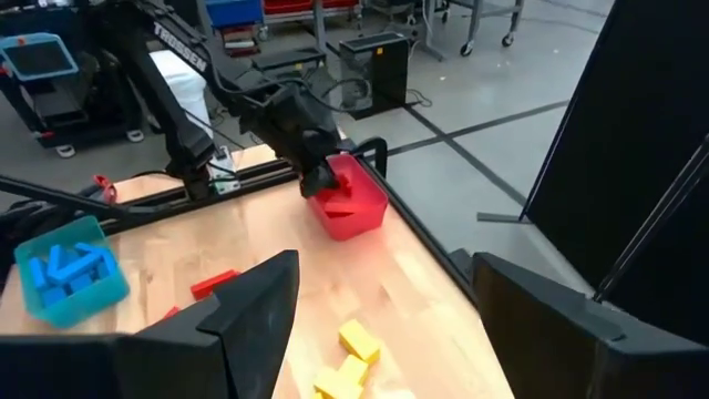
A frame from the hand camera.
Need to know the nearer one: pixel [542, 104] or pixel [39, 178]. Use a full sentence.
In the depth comparison of pixel [542, 104] and pixel [39, 178], the closer one is pixel [39, 178].
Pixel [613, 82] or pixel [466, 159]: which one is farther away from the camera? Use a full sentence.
Between pixel [613, 82] and pixel [466, 159], the more distant from the lens is pixel [466, 159].
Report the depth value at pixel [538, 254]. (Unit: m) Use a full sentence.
Pixel [538, 254] lies at roughly 1.72 m from the camera.
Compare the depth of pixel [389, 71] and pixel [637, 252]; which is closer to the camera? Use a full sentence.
Of pixel [389, 71] and pixel [637, 252], the one in front from the camera's view is pixel [637, 252].
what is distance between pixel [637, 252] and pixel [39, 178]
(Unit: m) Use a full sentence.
The direct distance between pixel [637, 252] and pixel [39, 178] works out to 3.27 m.
